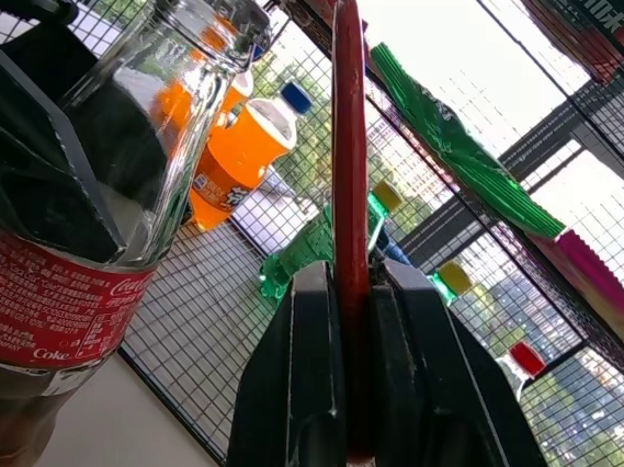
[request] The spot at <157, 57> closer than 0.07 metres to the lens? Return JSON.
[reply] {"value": false}
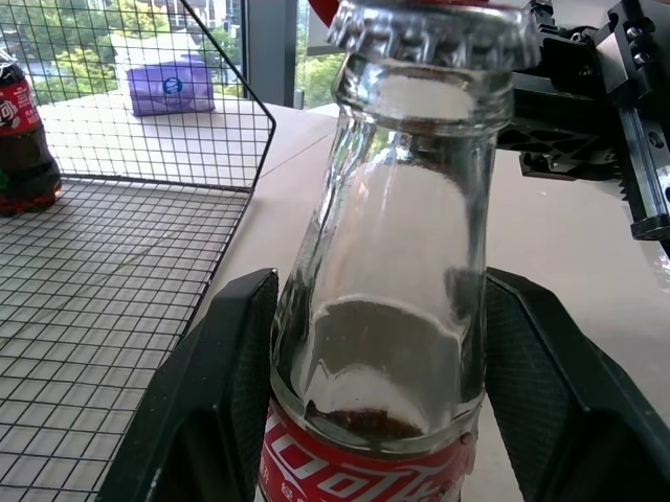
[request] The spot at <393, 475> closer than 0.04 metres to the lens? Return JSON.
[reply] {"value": false}
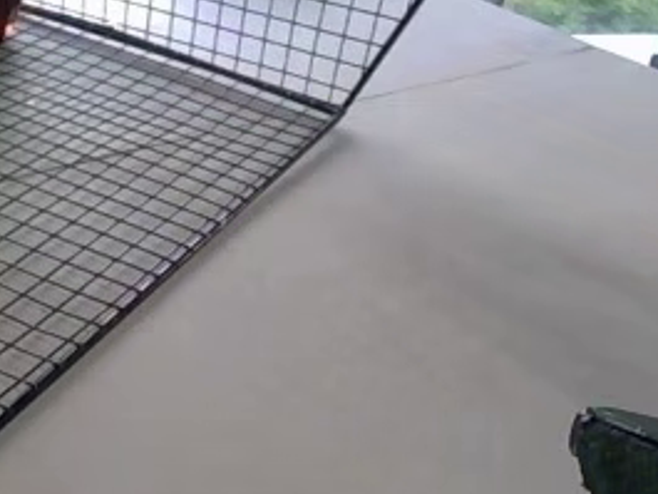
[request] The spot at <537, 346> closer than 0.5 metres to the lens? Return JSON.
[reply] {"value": true}
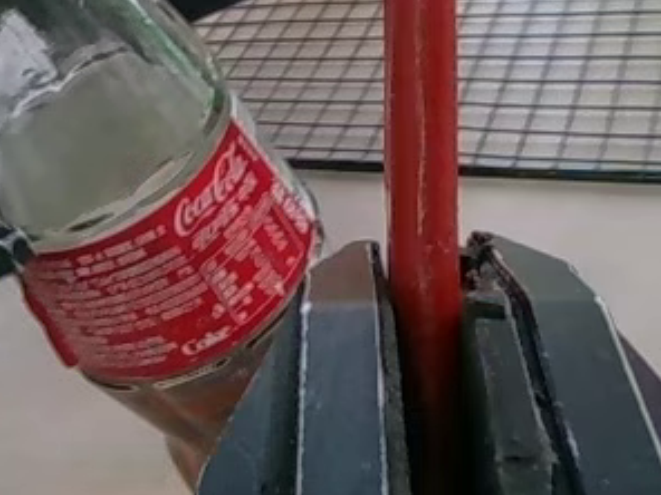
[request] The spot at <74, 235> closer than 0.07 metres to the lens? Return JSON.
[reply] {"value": false}
